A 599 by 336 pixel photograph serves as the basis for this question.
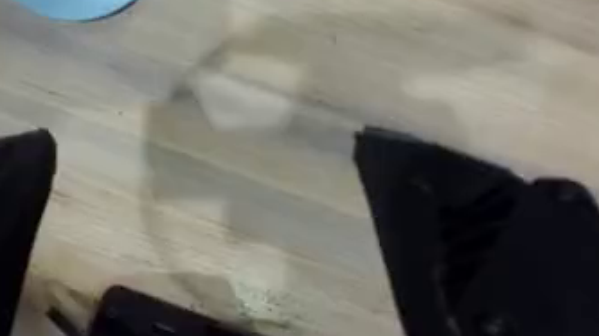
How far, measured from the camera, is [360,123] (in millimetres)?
425

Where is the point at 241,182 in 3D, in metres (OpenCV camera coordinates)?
(-0.038, 0.009, 0.427)

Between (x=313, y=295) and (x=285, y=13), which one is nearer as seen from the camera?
(x=285, y=13)

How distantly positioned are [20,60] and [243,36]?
0.143 m

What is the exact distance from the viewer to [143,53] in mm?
402

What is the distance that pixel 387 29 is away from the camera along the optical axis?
1.358ft

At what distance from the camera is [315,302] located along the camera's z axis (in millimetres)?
449

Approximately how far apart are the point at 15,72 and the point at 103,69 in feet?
0.188

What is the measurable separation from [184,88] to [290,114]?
0.069 m

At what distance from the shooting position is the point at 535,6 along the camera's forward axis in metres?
0.420

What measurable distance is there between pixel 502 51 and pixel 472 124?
4.9cm

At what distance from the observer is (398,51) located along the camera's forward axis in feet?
1.370

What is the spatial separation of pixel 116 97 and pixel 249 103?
0.085 metres

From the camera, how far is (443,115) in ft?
1.409

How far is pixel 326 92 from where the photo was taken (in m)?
0.419

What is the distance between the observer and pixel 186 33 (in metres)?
0.402

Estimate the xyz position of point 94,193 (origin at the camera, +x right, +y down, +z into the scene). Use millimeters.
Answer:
(-133, 17, 419)

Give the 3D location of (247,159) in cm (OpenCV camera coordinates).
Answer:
(-3.4, -0.6, 42.4)

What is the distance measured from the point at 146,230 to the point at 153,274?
0.030 metres
